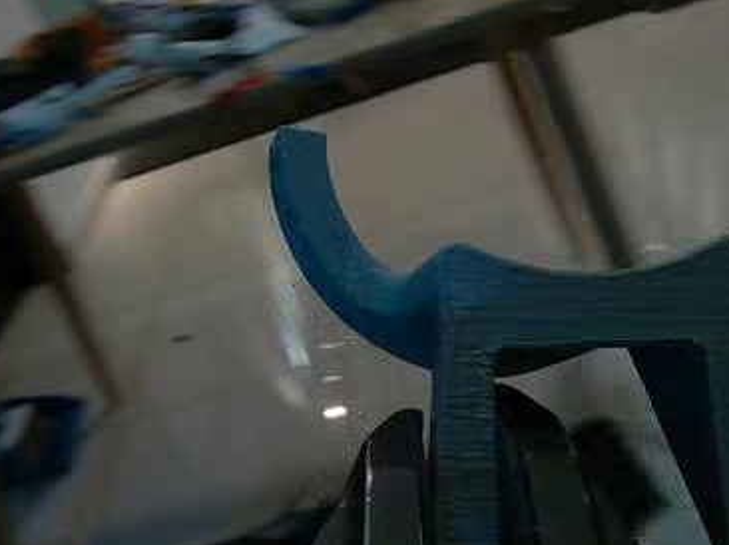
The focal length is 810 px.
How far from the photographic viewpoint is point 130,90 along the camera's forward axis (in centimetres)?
105.7

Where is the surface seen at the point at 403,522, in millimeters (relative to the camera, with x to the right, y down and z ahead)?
(4, 24, 78)

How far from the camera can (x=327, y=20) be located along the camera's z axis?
102.5cm

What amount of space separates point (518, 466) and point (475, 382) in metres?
0.01

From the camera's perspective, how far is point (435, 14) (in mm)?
914

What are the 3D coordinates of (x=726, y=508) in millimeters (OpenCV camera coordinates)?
(39, 26, 86)

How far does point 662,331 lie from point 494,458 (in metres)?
0.03

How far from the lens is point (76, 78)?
44.22 inches

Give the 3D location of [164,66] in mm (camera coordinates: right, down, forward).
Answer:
(-260, -269, 1078)

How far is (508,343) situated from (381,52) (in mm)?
835

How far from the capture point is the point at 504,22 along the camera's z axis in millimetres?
899

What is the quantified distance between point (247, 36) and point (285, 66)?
0.470 feet

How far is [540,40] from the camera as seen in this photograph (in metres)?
0.95

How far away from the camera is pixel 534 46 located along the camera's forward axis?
95.0cm

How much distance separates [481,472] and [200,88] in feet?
3.06

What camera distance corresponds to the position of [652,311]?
9.2 cm

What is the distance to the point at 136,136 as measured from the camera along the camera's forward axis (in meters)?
0.94
